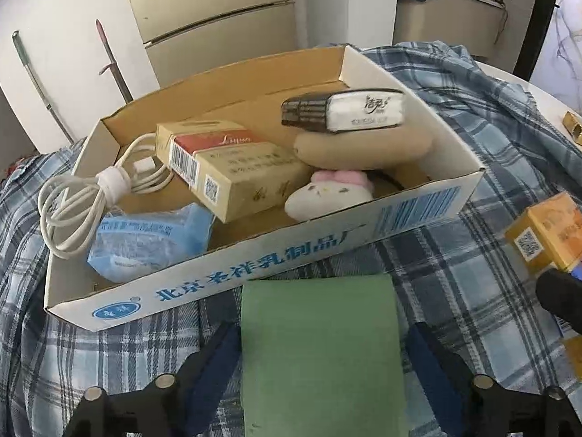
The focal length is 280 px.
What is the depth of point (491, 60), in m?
1.233
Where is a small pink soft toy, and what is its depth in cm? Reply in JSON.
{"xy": [330, 191], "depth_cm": 12.8}
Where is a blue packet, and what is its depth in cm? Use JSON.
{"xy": [131, 246], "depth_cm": 11.2}
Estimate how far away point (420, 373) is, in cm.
9.5
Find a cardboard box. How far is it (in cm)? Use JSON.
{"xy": [238, 175], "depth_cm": 11.6}
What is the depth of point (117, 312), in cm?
10.5
